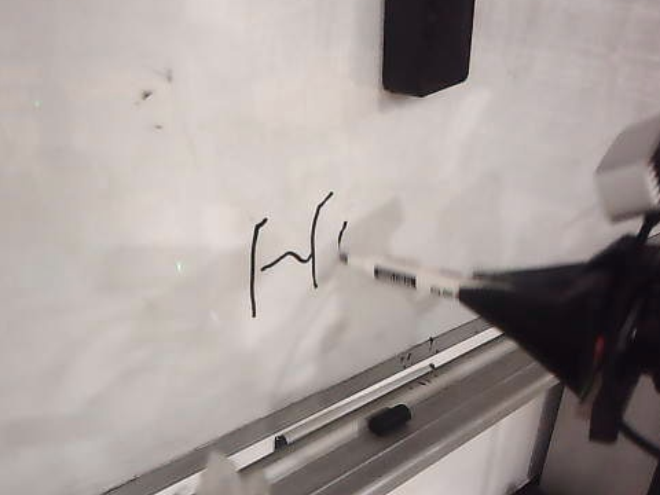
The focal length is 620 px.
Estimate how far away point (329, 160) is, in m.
0.377
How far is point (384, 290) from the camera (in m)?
0.466
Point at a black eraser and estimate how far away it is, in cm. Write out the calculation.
Position in the image: (429, 15)
Endpoints: (382, 20), (471, 22)
Size in pixels = √((471 - 382)² + (22 - 20)²) = 89 px
True size ≈ 5.3 cm
Depth = focal length × true size / size in pixels = 620 × 5.3 / 89 = 36.9 cm
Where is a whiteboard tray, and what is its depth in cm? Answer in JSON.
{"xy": [447, 407], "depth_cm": 50.7}
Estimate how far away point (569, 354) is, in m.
0.312
